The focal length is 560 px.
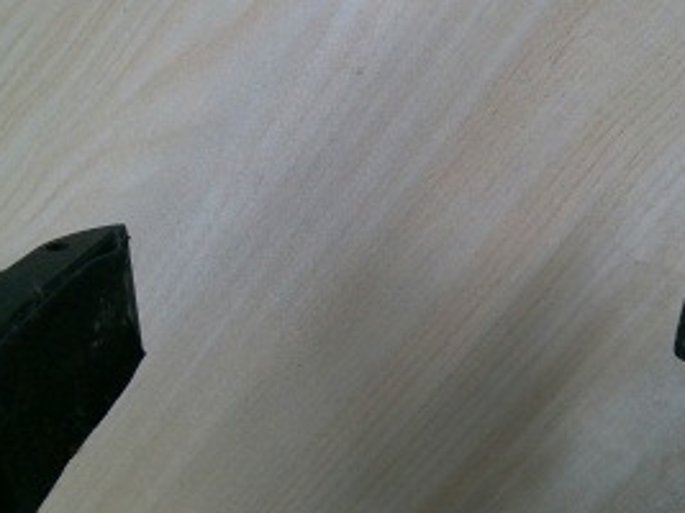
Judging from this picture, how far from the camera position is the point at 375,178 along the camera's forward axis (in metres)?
0.137

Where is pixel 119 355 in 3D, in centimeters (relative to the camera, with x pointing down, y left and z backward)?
(1.5, 3.5, -8.8)

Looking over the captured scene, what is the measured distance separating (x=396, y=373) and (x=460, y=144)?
0.057 meters

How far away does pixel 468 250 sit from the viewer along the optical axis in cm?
13.2

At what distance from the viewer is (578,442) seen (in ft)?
0.411

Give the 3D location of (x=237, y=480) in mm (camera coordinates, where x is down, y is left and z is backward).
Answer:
(57, 26, -142)

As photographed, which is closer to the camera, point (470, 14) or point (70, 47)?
point (470, 14)

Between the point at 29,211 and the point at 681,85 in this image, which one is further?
the point at 29,211

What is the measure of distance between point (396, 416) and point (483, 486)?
0.026 meters

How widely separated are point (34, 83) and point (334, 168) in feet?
0.293

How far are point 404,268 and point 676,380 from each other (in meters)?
0.066

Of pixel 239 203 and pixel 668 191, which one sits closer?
pixel 668 191

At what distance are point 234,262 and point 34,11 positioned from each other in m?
0.092

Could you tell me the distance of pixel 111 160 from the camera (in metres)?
0.152

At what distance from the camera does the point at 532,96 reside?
0.129 meters

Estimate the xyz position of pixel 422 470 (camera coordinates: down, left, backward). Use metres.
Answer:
(0.051, -0.019, -0.133)

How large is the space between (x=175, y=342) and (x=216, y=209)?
0.119ft

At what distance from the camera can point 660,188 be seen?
123 millimetres

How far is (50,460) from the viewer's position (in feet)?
0.234

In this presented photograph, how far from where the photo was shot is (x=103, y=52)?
0.501 ft

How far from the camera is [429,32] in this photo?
0.134 metres
